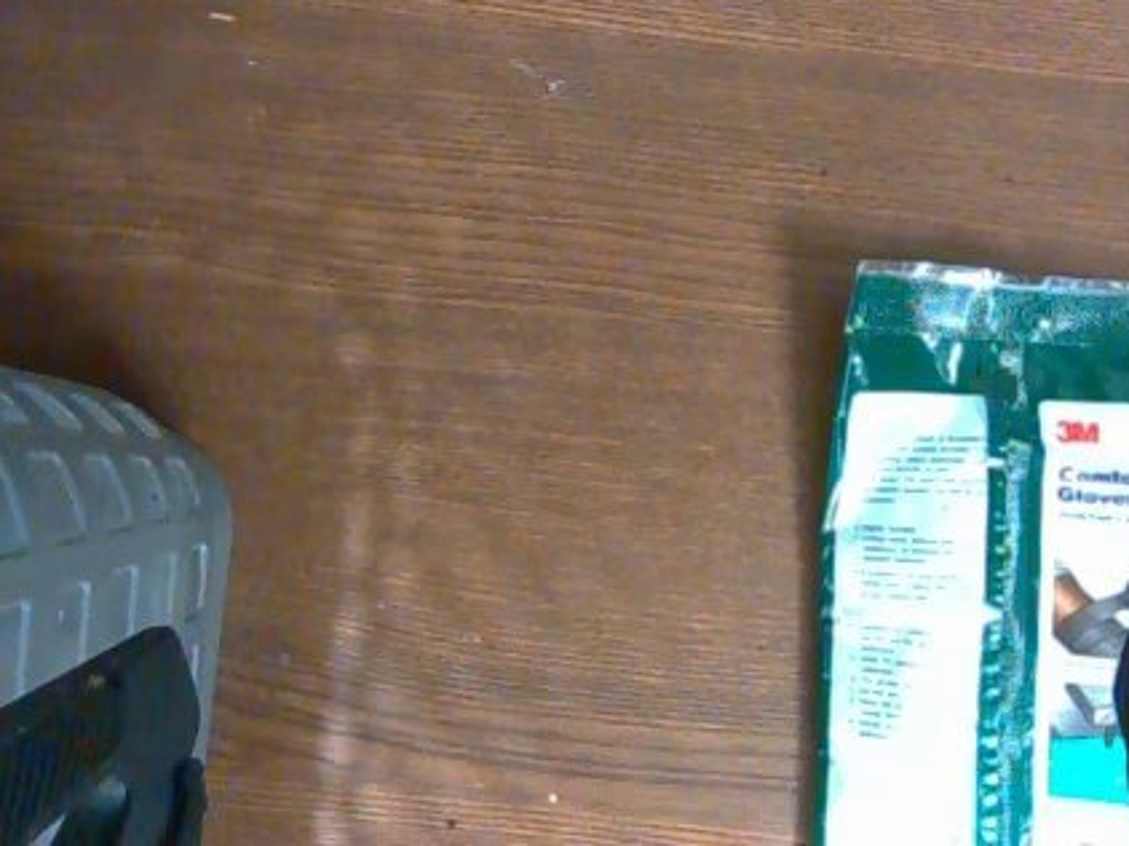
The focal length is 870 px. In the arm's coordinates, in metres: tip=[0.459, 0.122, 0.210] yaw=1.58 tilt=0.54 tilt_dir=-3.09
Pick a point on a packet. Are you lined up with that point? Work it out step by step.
Packet: pixel (1028, 386)
Going straight down, the gripper lands at: (644, 513)
Error right in the picture: about 0.132 m
Error up in the picture: about 0.047 m
Picture right, in the arm's axes = (cos(yaw), sin(yaw)) = (cos(1.58), sin(1.58)) = (-0.009, 1.000)
Picture up, in the arm's axes = (-sin(yaw), cos(yaw)) = (-1.000, -0.009)
Move = error right * picture right + error up * picture up = 0.132 * (-0.009, 1.000) + 0.047 * (-1.000, -0.009) = (-0.048, 0.132) m
New position = tip + move = (0.459, 0.122) + (-0.048, 0.132) = (0.411, 0.254) m
Length of the move = sqrt((-0.048)^2 + 0.132^2) = 0.140 m
Lined up (within 0.02 m)? 0.140 >= 0.02, so no
